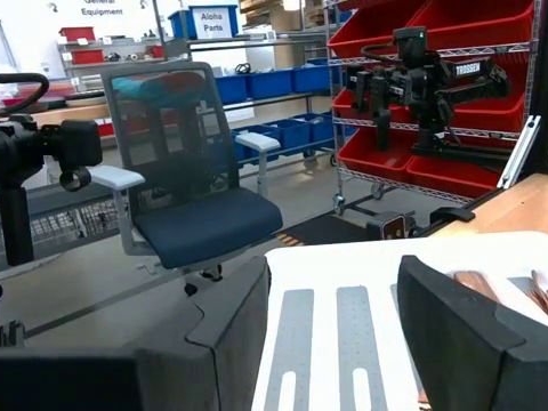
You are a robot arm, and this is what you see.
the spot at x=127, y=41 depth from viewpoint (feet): 14.9
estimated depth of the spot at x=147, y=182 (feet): 4.8
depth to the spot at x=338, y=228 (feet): 8.0
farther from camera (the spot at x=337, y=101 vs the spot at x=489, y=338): spot at x=337, y=101
